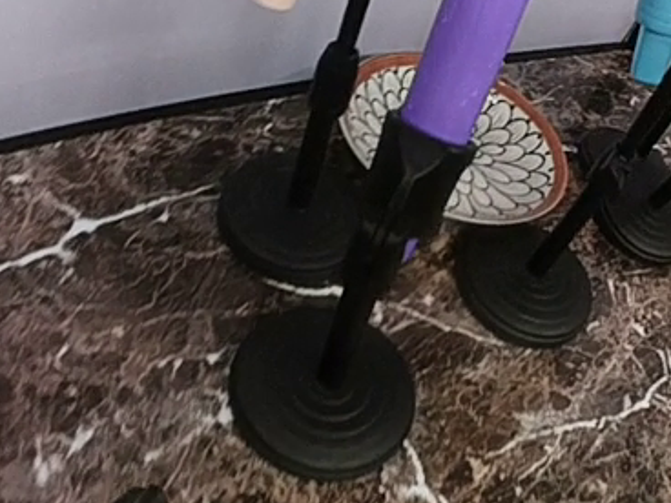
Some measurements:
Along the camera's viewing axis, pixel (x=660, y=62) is 300 millimetres out.
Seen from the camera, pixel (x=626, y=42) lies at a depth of 812 millimetres.
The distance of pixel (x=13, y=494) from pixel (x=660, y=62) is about 424 millimetres.
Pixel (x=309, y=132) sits 379 millimetres from the camera.
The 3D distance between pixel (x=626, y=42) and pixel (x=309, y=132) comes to 660 millimetres.
